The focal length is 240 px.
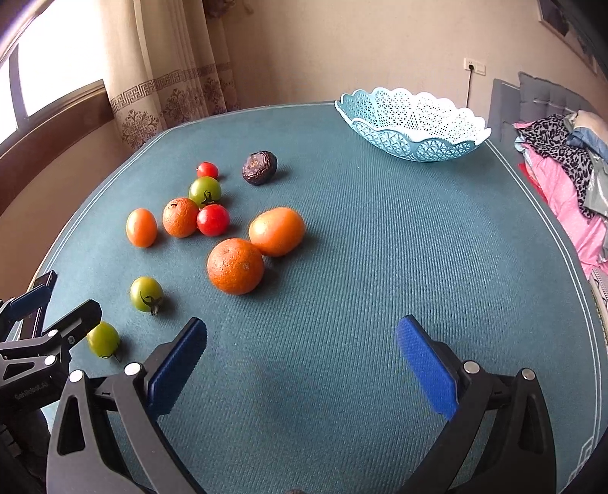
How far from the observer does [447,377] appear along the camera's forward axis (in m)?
0.061

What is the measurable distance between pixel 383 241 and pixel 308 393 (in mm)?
125

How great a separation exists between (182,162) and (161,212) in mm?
137

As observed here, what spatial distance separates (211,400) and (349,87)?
1.559m

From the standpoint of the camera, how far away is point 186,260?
19.0 centimetres

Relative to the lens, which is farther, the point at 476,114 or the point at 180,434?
the point at 476,114

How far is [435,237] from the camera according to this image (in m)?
0.177

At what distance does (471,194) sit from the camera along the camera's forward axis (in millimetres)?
208

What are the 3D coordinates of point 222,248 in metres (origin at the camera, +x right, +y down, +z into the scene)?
(-0.054, 0.001, 0.150)

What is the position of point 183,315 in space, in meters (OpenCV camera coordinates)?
(-0.090, 0.051, 0.154)

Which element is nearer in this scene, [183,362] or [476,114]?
[183,362]

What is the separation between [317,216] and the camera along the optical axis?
208mm

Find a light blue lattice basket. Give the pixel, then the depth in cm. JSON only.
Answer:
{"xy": [414, 123], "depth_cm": 32.2}

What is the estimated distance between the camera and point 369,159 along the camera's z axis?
0.270 metres

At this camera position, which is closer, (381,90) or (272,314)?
(272,314)

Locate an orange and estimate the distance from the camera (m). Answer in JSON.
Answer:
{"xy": [236, 266], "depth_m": 0.143}

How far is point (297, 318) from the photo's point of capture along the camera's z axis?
14.7cm

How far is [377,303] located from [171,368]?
0.125 m

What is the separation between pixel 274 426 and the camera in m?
0.101
